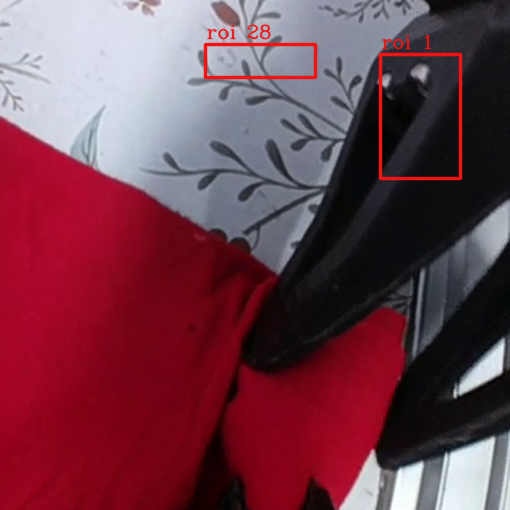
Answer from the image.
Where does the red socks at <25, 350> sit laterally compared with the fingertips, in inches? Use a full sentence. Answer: The lateral offset of the red socks at <25, 350> from the gripper fingertips is 1.9 in to the left.
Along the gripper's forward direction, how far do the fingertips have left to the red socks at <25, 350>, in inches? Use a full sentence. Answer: Ignoring sideways offset, the red socks at <25, 350> are ahead of the fingertips along the approach axis by 0.4 in.
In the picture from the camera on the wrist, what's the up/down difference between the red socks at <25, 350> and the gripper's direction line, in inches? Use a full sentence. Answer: In the gripper's frame, the red socks at <25, 350> sits relative to its pointing line, up or down, at 1.2 in up.
